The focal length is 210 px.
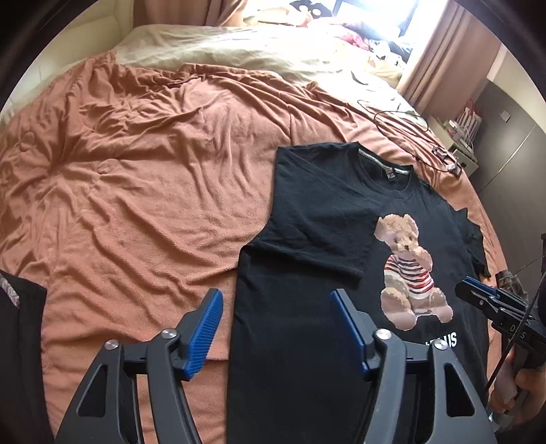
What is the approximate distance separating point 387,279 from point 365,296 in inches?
2.39

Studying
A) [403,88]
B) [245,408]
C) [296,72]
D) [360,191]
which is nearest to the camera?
[245,408]

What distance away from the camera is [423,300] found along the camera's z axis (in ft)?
0.986

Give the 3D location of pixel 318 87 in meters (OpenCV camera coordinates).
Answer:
(0.147, -0.497, 0.557)

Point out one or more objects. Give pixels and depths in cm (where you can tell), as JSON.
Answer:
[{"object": "cream blanket", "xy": [222, 47]}, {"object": "orange bedspread", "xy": [136, 170], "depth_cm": 33.3}, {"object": "shelf", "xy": [467, 162]}, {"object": "black T-shirt", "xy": [317, 222], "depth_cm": 33.6}]

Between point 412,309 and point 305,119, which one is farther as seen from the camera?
point 305,119

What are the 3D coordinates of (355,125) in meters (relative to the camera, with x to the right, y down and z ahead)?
(0.233, -0.321, 0.506)

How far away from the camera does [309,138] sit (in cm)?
43.4

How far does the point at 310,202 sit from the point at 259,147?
0.164 metres

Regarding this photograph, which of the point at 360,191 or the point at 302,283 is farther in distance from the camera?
the point at 360,191

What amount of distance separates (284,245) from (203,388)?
8.85 inches

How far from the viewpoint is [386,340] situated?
0.067m

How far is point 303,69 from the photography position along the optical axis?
2.076 ft

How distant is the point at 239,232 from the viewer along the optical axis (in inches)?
12.19

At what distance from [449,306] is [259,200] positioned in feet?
1.435

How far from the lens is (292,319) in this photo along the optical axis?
9.84 inches

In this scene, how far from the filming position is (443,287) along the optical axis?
0.325 metres

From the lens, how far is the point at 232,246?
0.966 ft
